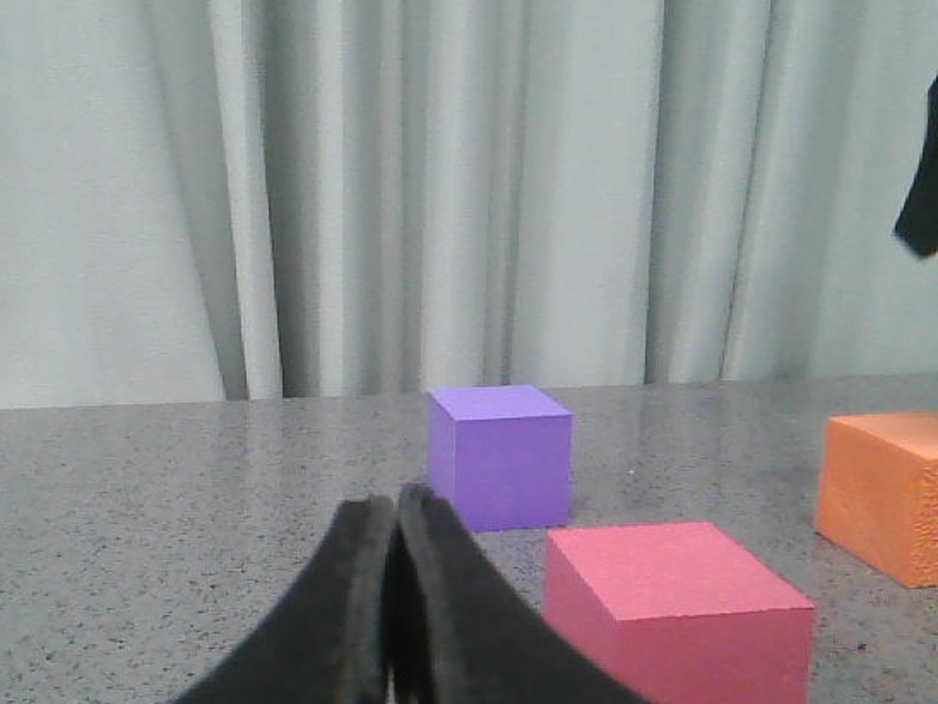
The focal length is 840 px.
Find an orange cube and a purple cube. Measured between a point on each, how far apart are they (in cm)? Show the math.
Orange cube: pixel (878, 475), depth: about 38.3 cm
Purple cube: pixel (498, 439), depth: about 41.5 cm
Difference in the image plane: about 16.8 cm
Depth difference = 41.5 - 38.3 = 3.2 cm
Distance = sqrt(difference in the image plane^2 + depth difference^2) = sqrt(16.8^2 + 3.2^2) = 17.1 cm
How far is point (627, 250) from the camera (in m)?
0.687
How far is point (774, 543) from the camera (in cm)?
41.3
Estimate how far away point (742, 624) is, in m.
0.237
